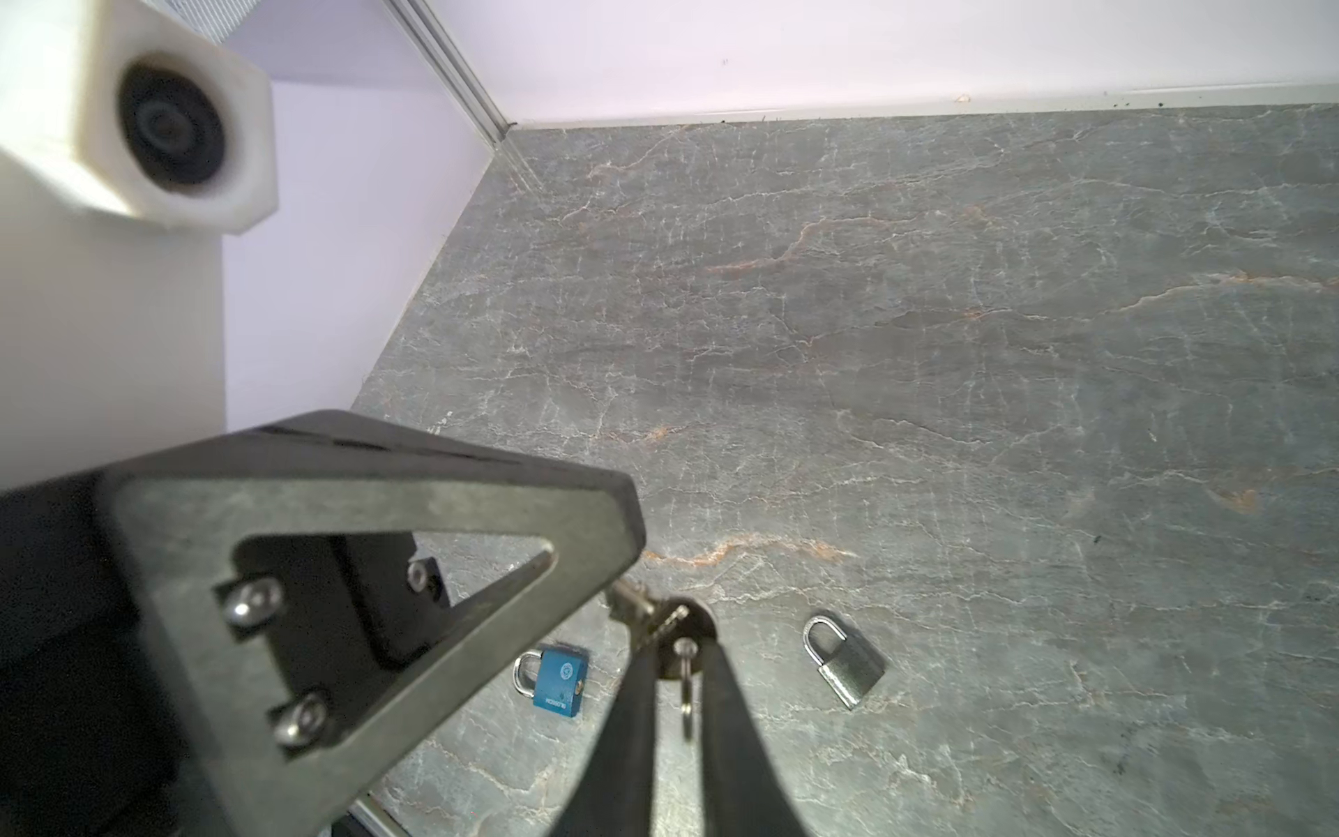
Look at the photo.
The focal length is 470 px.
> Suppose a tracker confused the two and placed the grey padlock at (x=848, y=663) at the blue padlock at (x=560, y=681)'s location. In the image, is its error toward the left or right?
Left.
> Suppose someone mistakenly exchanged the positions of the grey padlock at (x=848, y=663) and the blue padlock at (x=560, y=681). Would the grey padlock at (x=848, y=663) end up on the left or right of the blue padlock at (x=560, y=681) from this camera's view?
Left.
